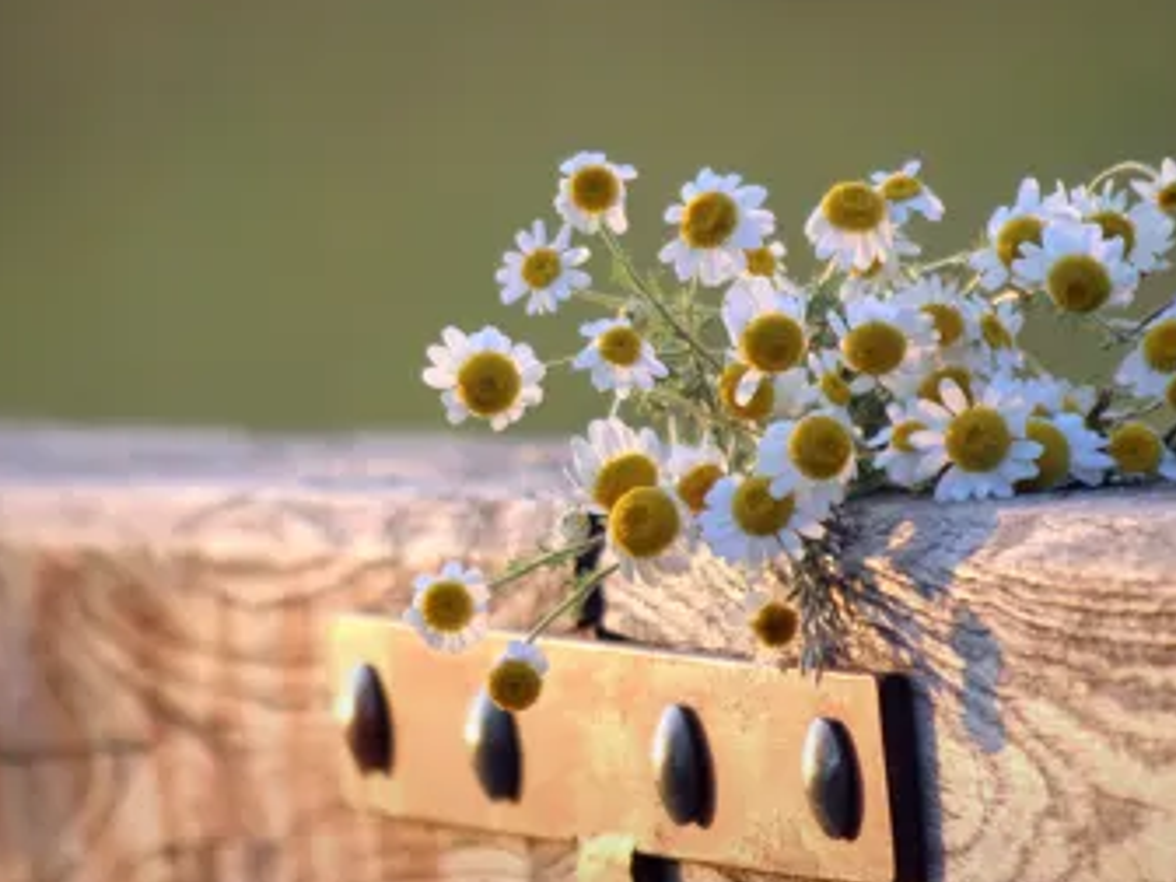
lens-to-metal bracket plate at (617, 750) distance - 68 centimetres
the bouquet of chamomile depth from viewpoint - 66 centimetres
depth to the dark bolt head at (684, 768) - 67 centimetres
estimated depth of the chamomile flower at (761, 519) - 64 centimetres
